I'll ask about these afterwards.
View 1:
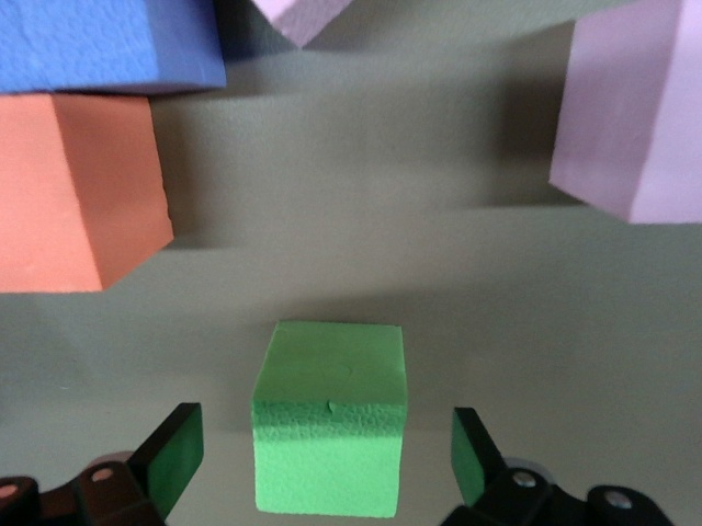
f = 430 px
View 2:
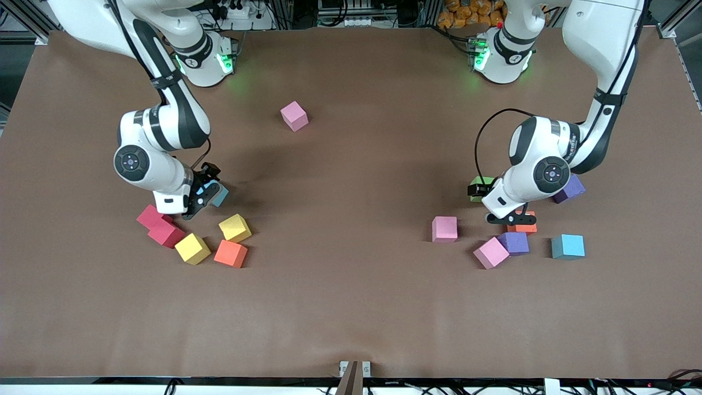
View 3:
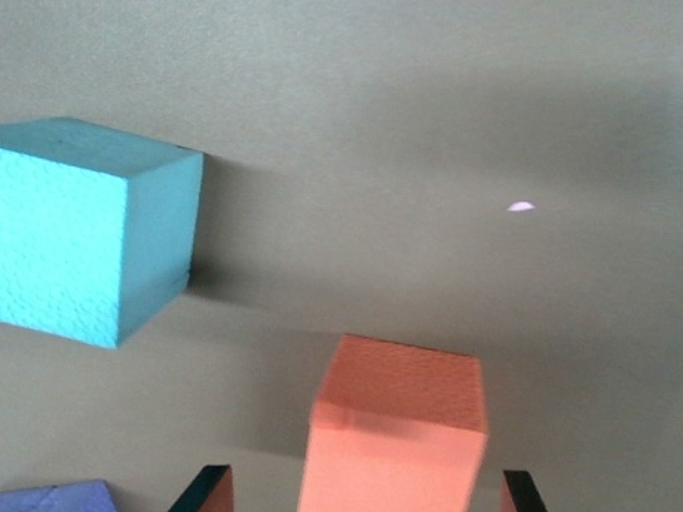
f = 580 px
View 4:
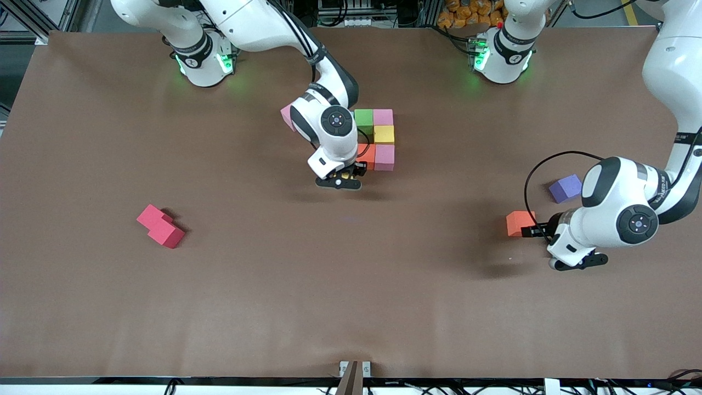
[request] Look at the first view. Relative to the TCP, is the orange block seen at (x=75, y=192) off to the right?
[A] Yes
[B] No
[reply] [B]
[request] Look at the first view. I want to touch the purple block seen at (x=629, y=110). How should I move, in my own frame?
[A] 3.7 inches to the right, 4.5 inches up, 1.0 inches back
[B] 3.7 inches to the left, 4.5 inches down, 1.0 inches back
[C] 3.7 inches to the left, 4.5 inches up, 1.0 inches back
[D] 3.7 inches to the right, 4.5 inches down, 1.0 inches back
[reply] [A]
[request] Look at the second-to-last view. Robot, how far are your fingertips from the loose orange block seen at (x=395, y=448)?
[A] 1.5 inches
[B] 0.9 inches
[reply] [A]
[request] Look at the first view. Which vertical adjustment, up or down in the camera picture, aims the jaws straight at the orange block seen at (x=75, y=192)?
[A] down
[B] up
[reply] [B]
